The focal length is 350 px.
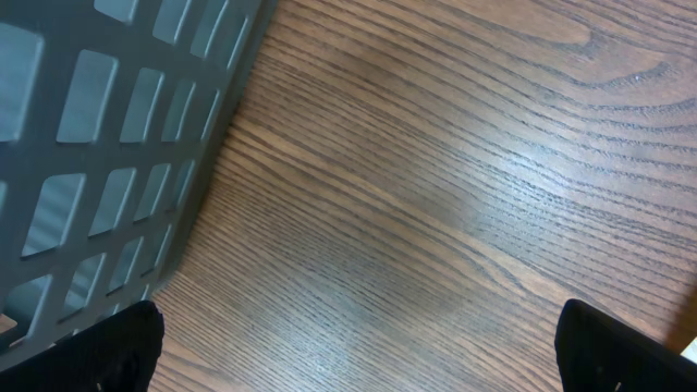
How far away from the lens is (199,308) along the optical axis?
0.241 m

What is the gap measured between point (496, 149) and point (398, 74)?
70 millimetres

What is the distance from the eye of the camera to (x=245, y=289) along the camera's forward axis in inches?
9.18

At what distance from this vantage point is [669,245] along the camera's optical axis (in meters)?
0.186

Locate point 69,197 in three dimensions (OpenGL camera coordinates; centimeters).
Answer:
(-19.3, 0.0, -24.0)

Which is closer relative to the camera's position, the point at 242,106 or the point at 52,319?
the point at 52,319

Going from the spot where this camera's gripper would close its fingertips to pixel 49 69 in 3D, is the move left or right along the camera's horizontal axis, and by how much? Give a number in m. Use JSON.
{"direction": "left", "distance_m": 0.082}

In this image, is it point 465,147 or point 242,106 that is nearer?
point 465,147

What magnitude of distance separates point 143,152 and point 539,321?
0.524 ft

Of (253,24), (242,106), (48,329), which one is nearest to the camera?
(48,329)

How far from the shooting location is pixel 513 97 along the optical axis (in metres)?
0.193

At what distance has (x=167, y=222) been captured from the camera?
0.671ft

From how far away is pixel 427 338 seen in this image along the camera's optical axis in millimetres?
214

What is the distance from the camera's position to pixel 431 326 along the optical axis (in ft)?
0.700

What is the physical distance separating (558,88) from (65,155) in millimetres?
222

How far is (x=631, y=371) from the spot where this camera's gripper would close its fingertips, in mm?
61

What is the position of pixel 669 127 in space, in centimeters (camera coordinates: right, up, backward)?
(16.5, 3.6, -18.1)

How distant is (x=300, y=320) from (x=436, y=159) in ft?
0.436

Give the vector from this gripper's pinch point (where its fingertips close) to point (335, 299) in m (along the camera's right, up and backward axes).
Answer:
(-0.008, -0.031, -0.127)

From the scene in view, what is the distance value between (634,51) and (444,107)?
98 mm

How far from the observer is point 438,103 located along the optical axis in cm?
20.0

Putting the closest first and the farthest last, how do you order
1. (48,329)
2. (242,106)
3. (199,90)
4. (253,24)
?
(48,329) < (199,90) < (253,24) < (242,106)

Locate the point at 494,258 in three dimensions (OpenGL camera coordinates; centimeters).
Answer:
(8.3, -3.5, -20.3)

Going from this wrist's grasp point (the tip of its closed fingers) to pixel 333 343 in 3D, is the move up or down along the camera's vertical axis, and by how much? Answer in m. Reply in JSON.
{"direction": "down", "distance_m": 0.060}

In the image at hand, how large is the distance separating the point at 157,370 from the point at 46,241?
0.394 feet

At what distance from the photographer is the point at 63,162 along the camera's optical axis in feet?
0.378

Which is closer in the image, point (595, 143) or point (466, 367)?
point (595, 143)
